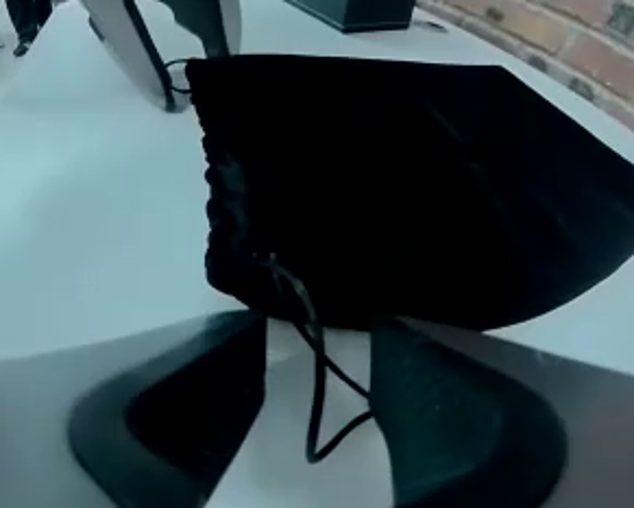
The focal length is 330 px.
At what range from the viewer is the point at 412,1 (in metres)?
0.335

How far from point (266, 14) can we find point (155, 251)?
0.371m

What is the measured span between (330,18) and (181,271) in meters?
0.360

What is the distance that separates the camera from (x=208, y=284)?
0.471ft

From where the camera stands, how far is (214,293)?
0.466ft

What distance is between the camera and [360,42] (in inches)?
12.69

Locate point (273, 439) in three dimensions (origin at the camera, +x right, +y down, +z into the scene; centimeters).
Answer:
(-1.5, 6.5, 11.4)

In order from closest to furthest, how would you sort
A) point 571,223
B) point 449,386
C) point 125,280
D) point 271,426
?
point 449,386, point 271,426, point 125,280, point 571,223

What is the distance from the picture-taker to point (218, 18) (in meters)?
0.185

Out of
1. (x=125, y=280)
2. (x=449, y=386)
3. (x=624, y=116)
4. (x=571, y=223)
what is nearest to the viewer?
(x=449, y=386)

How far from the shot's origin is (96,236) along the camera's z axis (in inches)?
5.80

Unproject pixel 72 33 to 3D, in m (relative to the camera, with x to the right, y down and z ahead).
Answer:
(-0.291, -0.234, 0.271)

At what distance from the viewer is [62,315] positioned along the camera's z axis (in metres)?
0.124

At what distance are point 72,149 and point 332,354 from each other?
0.195 meters

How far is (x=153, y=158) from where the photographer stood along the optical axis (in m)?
0.181

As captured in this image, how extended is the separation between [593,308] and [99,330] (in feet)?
0.761

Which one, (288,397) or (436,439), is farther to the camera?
(288,397)

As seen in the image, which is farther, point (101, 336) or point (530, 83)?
point (530, 83)

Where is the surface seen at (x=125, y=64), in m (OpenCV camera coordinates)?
(-0.123, -0.112, 0.165)

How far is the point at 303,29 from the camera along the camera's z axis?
33.1cm

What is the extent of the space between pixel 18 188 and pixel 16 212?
2.0 cm

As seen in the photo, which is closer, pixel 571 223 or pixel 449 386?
pixel 449 386
